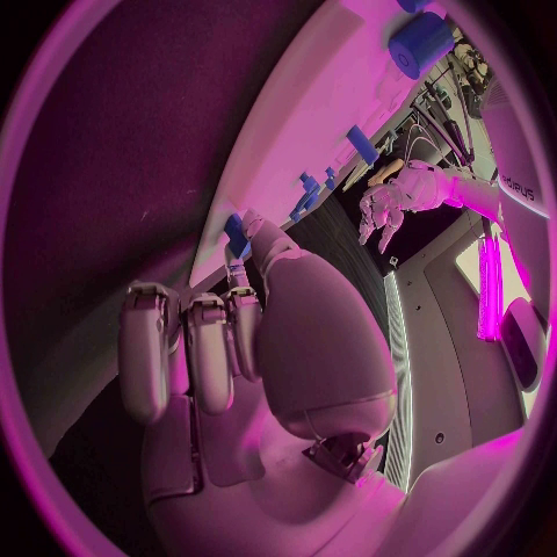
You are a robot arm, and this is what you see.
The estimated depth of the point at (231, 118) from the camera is 6.0 cm.
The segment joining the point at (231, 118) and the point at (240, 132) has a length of 1.1 cm.
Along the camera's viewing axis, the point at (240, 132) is 7.0 cm out.
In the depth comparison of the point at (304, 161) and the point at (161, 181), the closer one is the point at (161, 181).
